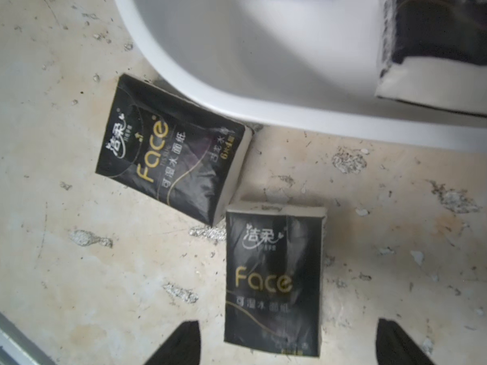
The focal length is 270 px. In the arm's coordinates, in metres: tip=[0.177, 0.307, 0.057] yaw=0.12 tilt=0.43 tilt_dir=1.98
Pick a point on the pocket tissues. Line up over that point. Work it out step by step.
Pocket tissues: pixel (274, 281)
Going straight down, the gripper lands at: (284, 304)
Error right in the image ≈ -0.004 m
Error up in the image ≈ 0.010 m
Image right, in the arm's axes = (cos(yaw), sin(yaw)) = (cos(0.12), sin(0.12)) = (0.993, 0.120)
Image up, in the arm's axes = (-sin(yaw), cos(yaw)) = (-0.120, 0.993)
Move = error right × image right + error up × image up = -0.004 × (0.993, 0.120) + 0.010 × (-0.120, 0.993) = (-0.005, 0.009) m
Target = tip + move = (0.177, 0.307) + (-0.005, 0.009) = (0.172, 0.316) m
Length of the move = √((-0.005)² + 0.009²) = 0.010 m
Lined up already (within 0.02 m)? 0.010 < 0.02, so yes
